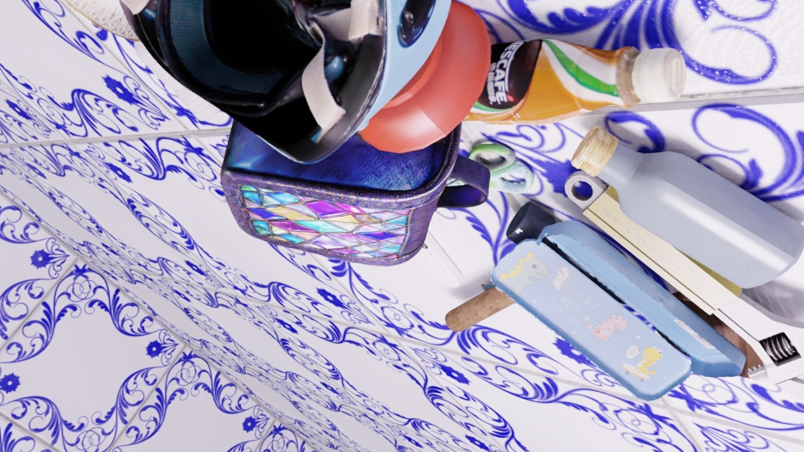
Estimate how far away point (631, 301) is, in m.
0.677
